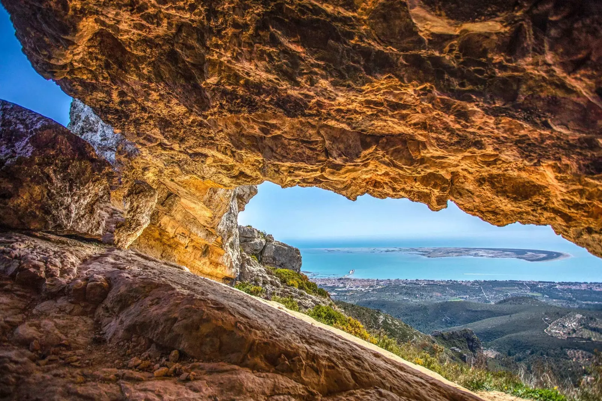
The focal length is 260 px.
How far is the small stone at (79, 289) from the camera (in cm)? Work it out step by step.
Endpoints: (77, 278), (77, 302)
True size ≈ 34.6 cm
Size in the image = 302 - 278 = 24 px
Depth = focal length · true size / size in the image = 260 · 34.6 / 24 = 374.8 cm
